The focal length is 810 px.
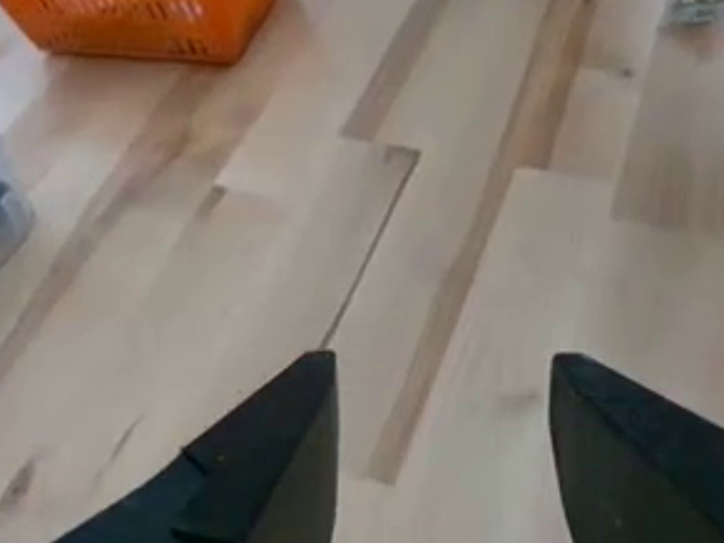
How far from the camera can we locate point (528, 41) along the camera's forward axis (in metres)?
0.405

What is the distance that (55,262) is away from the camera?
0.355 m

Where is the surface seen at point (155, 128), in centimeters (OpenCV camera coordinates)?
(-10.4, -7.2, 40.4)

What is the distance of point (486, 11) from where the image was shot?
427mm

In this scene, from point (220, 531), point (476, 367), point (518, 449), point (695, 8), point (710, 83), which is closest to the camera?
point (220, 531)

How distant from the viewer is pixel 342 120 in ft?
1.272

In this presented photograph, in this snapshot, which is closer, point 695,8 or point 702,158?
point 702,158

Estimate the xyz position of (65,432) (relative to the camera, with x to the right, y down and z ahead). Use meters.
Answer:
(-0.109, 0.059, 0.300)

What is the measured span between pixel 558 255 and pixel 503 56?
131mm

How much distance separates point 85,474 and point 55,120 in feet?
0.690

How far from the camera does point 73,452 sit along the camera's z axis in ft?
0.964

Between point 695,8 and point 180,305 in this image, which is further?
point 695,8

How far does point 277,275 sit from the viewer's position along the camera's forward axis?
1.089ft

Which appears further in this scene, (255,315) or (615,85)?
(615,85)

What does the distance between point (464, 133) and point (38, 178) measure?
0.679 ft

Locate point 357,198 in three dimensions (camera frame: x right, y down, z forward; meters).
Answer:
(-0.002, -0.032, 0.353)

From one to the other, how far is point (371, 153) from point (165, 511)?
0.315 m

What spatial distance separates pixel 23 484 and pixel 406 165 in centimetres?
20.0

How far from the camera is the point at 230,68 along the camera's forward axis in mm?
427

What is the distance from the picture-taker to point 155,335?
322 mm

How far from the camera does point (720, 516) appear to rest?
0.065 m

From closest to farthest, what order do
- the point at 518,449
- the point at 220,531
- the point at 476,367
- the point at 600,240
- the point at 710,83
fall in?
the point at 220,531 → the point at 518,449 → the point at 476,367 → the point at 600,240 → the point at 710,83
